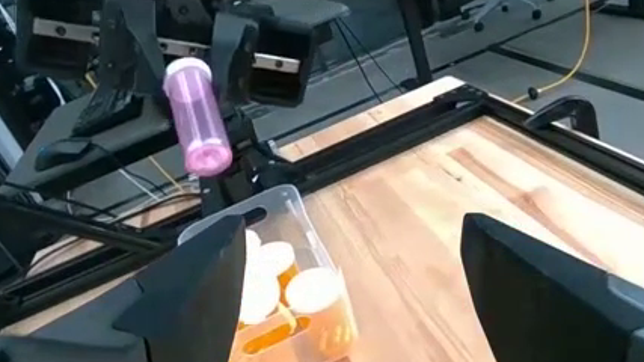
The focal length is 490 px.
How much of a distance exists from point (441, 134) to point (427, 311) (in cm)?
32.9

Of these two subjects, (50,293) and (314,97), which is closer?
(50,293)

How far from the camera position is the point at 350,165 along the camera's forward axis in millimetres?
699

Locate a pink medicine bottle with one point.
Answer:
(196, 113)

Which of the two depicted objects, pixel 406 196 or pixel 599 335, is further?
pixel 406 196

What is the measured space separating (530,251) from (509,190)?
498 mm

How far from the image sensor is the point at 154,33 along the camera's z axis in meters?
0.28

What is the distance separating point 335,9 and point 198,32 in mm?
776

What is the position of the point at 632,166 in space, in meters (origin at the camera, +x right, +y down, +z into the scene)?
(0.315, -0.015, 0.497)

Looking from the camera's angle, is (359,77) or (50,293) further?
(359,77)

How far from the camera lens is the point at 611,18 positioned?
3113mm

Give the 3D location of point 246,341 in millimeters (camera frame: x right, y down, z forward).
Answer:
(-59, 125, 390)

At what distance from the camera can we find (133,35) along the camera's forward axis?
278 mm

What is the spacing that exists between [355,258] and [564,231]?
0.21 m

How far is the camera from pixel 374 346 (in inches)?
17.07

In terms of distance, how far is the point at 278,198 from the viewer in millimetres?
558

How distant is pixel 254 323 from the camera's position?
38.1 centimetres

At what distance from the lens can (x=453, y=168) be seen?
24.63 inches
